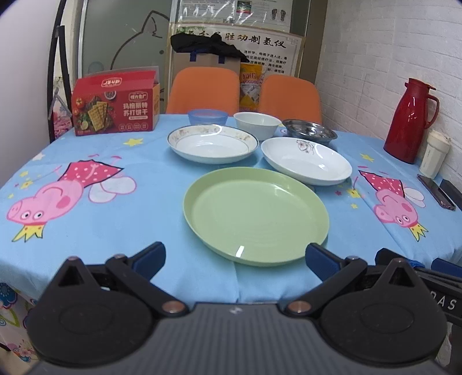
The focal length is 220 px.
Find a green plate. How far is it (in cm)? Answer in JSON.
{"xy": [255, 216], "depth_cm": 27.1}
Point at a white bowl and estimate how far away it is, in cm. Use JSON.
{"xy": [267, 127], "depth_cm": 46.1}
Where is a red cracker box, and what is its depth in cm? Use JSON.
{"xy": [114, 100], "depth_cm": 42.3}
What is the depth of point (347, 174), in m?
0.352
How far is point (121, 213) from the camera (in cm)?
24.1
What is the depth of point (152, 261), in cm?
11.4
